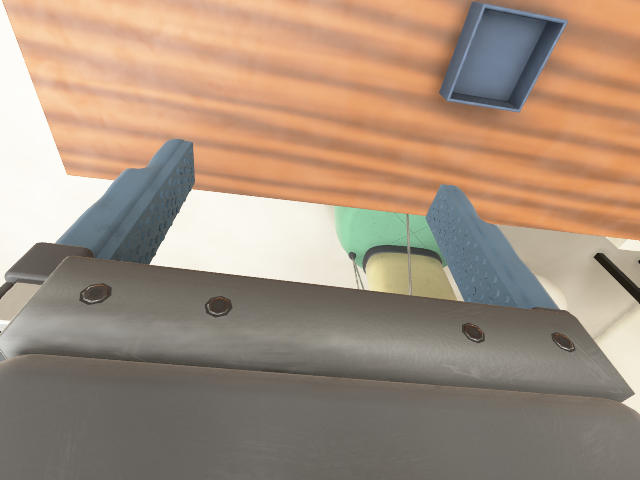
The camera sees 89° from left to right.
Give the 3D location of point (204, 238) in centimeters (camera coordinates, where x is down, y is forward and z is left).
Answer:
(-0.6, 140.7, 49.7)

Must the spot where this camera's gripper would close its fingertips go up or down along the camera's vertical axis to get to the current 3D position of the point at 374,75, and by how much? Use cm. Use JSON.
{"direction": "up", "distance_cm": 13.7}

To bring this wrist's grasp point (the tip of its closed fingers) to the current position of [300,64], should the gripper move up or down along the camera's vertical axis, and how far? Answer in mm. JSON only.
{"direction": "up", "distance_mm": 143}

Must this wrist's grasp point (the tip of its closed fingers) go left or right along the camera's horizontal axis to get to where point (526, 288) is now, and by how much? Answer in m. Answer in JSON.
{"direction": "right", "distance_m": 0.064}

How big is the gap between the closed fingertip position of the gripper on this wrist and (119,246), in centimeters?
8.8

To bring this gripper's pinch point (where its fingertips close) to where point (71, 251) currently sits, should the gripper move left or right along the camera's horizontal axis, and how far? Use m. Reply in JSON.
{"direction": "left", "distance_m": 0.056}

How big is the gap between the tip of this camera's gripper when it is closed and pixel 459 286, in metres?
0.07

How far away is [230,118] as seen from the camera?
0.35 m

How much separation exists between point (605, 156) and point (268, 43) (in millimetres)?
404

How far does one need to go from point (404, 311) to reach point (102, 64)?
14.87 inches

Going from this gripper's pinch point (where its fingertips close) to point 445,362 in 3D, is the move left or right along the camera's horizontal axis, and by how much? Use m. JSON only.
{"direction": "right", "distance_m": 0.023}

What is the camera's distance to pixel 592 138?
0.37m

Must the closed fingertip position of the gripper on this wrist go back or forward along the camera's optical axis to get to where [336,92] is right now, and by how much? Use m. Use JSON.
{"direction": "forward", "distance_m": 0.182}

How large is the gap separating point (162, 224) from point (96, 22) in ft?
0.97

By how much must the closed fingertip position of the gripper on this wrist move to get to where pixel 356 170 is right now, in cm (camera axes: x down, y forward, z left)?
(-5.7, 23.9, -4.4)

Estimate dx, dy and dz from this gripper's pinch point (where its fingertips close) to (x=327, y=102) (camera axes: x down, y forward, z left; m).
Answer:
(-0.116, 0.189, -0.008)

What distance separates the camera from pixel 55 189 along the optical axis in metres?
1.24

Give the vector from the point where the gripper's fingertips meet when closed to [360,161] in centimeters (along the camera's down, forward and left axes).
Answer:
(-6.6, 23.2, -4.8)

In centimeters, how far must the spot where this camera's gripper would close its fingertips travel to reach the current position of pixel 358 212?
93.7

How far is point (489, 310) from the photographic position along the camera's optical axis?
0.237 ft
